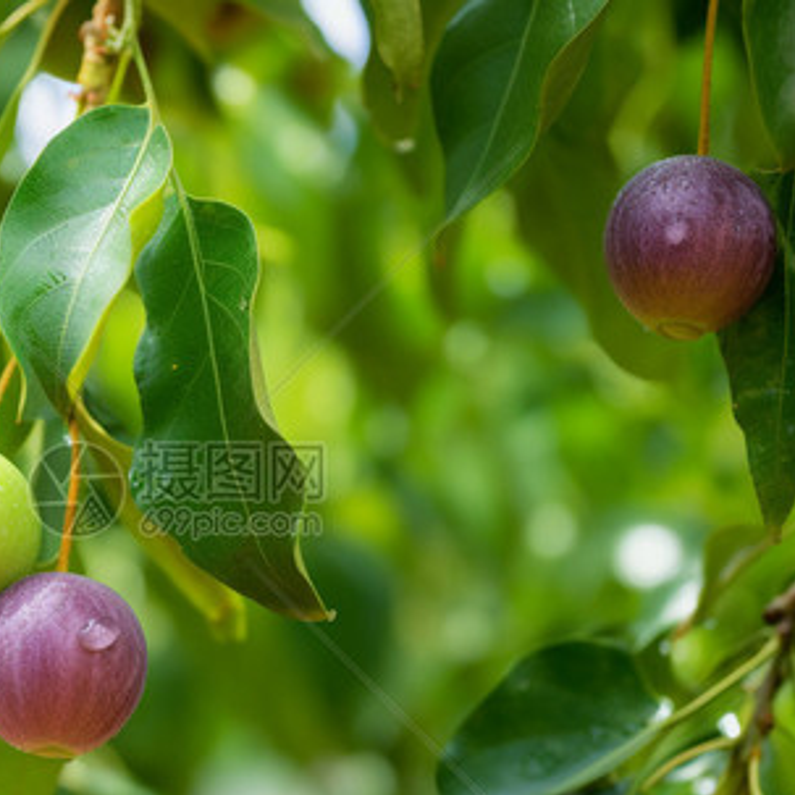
- gripper aperture needed for the thin stem at pixel (72, 497) in millimetres? Format: JSON
- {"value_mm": 2}
- Estimate the distance that separates the thin stem at pixel (72, 497) and the purple ripe fruit at pixel (56, 665). Use millimetres. Format: JSON
- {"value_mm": 48}
- How long is the thin stem at pixel (72, 497) in millimetres? Format: JSON
- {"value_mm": 38}
